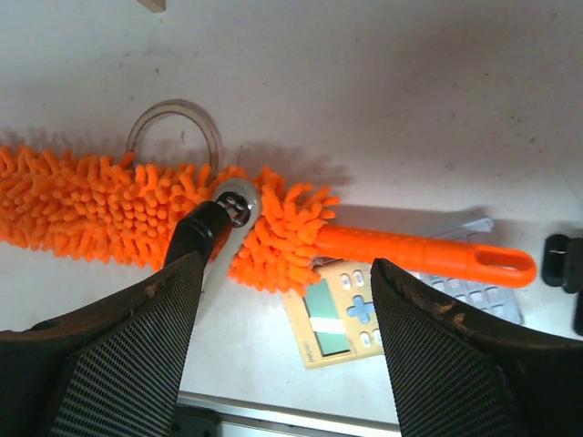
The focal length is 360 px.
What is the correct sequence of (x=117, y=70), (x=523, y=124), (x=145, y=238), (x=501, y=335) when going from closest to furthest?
1. (x=501, y=335)
2. (x=523, y=124)
3. (x=145, y=238)
4. (x=117, y=70)

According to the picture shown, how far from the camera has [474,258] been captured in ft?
0.733

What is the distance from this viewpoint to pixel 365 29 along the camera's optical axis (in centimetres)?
26.6

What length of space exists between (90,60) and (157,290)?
31.4cm

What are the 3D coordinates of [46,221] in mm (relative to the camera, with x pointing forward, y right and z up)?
(314, -214, 1)

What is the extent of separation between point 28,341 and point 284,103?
258 mm

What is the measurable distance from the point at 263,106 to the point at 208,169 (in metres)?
0.069

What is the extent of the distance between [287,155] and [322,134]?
0.105ft

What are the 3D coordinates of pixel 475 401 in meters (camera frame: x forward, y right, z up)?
(0.069, 0.035, -0.035)

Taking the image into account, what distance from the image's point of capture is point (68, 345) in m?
0.070

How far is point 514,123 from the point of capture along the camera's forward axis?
0.246 m

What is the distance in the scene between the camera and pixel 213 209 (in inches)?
8.74

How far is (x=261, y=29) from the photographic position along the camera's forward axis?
0.286 meters

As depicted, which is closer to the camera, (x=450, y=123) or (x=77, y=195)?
(x=450, y=123)

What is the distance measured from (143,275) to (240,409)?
151 millimetres

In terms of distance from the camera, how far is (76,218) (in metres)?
0.305

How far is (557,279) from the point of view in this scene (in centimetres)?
24.1

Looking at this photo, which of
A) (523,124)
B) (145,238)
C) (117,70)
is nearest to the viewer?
(523,124)

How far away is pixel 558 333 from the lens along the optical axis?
25.0 cm

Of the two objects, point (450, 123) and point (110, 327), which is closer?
point (110, 327)

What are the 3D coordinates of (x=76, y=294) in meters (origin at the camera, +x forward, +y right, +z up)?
(0.361, -0.217, -0.073)

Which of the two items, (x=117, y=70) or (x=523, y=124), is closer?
(x=523, y=124)

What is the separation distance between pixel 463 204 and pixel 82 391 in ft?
0.835
